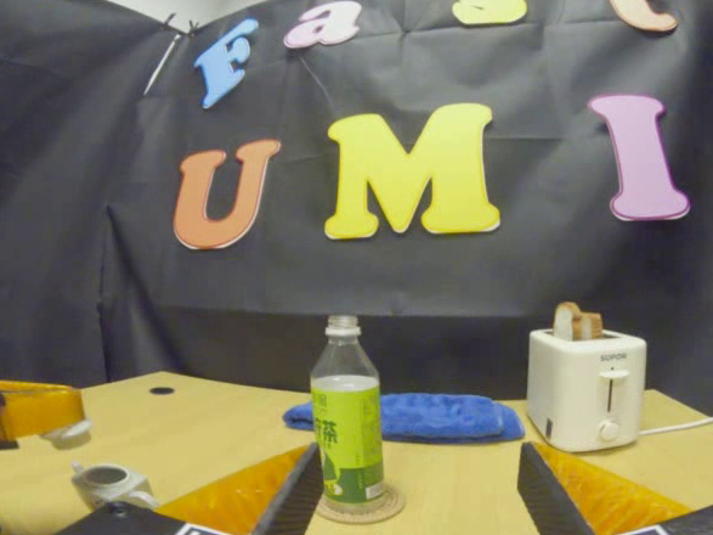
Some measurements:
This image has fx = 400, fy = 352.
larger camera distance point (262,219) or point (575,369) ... Point (262,219).
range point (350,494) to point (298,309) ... 54.0 cm.
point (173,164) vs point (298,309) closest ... Point (298,309).
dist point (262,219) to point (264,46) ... 70.5 cm.
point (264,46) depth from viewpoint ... 104.6 cm.
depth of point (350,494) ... 29.2 cm.
